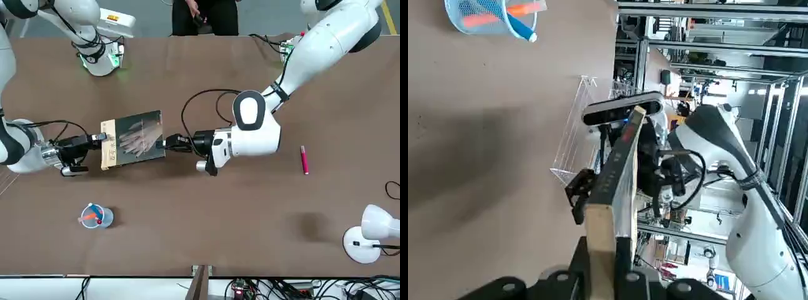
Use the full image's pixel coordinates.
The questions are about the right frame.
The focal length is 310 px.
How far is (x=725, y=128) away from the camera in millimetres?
508

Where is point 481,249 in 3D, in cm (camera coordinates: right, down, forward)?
(-24.5, 19.3, 60.2)

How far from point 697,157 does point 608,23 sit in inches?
31.21

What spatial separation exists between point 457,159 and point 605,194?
0.460 meters

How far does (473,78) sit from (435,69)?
7.5cm

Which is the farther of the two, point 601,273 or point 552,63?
point 552,63

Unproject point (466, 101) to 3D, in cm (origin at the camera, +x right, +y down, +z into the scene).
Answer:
(-23.2, -8.0, 51.1)

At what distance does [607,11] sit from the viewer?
3.586 ft

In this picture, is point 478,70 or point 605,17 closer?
point 478,70

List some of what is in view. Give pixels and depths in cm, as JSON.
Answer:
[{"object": "book", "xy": [610, 220], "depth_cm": 11.6}]

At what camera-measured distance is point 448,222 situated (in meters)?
0.510

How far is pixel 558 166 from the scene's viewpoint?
879mm

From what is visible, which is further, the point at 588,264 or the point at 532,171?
the point at 532,171

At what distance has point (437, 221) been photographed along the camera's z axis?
1.603 ft

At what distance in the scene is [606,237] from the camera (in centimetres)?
12.0

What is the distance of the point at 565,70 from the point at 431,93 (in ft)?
1.447

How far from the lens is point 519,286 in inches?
4.15

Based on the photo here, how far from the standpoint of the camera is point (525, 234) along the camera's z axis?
2.467 ft
